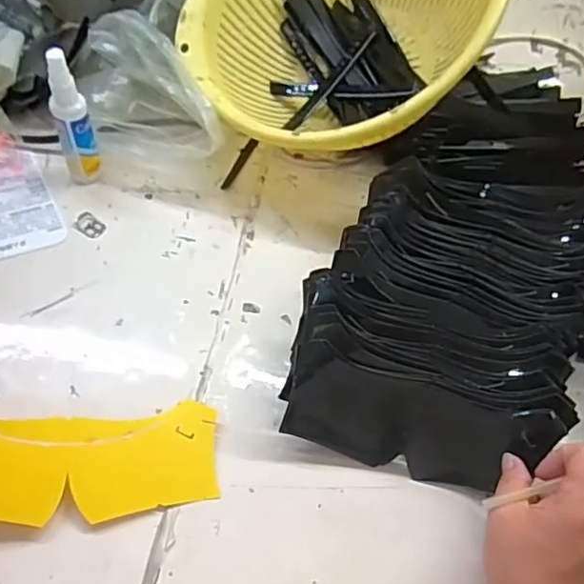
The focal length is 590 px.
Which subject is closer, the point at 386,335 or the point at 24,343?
the point at 386,335

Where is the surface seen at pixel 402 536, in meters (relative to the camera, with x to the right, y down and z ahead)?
(0.080, 0.176, 0.391)

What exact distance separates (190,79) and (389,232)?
248mm

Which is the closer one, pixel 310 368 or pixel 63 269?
pixel 310 368

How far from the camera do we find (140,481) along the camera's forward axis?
16.10 inches

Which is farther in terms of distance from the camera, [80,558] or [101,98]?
[101,98]

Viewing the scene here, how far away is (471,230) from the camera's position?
50.4 centimetres

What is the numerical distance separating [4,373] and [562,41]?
70.1 cm

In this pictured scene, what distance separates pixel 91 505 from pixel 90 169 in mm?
352

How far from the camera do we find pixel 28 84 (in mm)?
670

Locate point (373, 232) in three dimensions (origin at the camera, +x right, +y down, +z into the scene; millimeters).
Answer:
(64, -40, 474)

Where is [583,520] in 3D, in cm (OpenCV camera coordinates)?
(17.1, 13.3, 31.7)

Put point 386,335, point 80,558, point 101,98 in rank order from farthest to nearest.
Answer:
point 101,98
point 386,335
point 80,558

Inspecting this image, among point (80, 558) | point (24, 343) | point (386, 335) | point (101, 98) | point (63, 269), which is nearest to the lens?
point (80, 558)

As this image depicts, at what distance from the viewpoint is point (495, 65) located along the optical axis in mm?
756

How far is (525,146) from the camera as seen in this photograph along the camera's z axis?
0.628 meters

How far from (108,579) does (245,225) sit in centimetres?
34.9

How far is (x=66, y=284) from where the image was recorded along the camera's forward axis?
53.9cm

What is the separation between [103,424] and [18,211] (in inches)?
10.61

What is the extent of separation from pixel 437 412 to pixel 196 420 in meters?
0.181

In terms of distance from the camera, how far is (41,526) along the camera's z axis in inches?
15.30

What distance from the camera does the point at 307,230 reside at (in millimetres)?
595

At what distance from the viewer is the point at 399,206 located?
496mm
